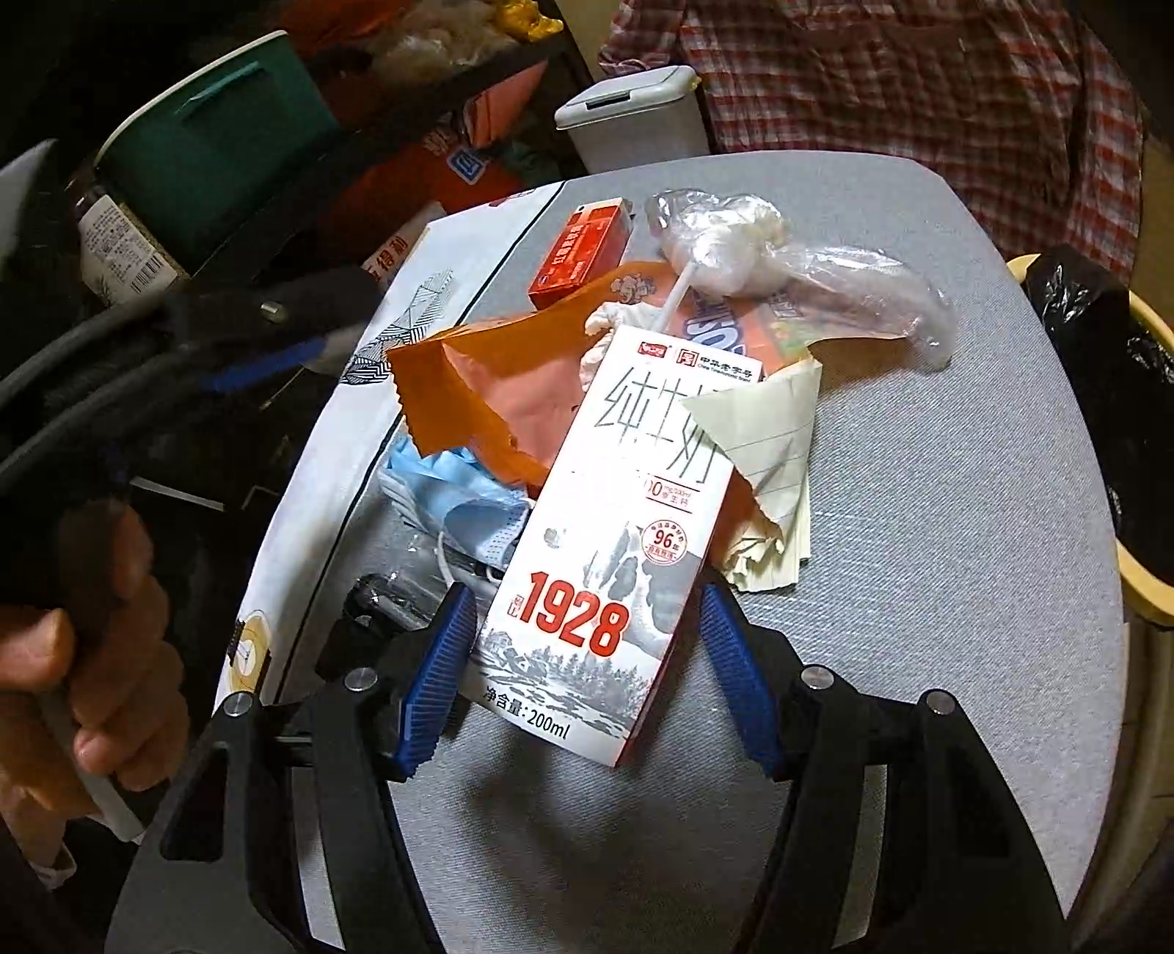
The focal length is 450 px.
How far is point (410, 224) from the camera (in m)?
0.42
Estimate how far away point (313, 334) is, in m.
0.10
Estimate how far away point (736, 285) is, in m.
0.17
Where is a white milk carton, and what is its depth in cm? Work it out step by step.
Pixel: (624, 514)
Edges: (534, 506), (698, 570)
Size in pixels = sqrt((698 - 534)^2 + (570 - 506)^2) = 176 px
Actual size ≈ 4.6 cm
Depth = focal length * actual size / size in pixels = 450 * 4.6 / 176 = 11.8 cm
